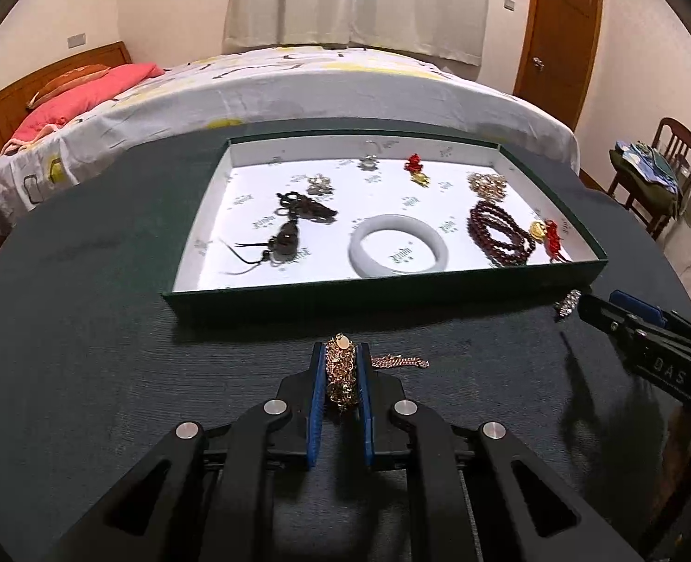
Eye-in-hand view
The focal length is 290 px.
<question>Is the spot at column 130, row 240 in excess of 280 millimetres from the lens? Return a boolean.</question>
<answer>False</answer>
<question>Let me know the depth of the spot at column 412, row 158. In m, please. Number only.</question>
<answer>0.28</answer>
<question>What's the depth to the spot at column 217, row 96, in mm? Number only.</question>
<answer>431</answer>
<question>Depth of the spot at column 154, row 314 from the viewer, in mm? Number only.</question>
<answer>155</answer>
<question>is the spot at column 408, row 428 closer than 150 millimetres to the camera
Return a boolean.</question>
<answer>True</answer>
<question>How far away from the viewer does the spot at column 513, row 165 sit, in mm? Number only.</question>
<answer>281</answer>
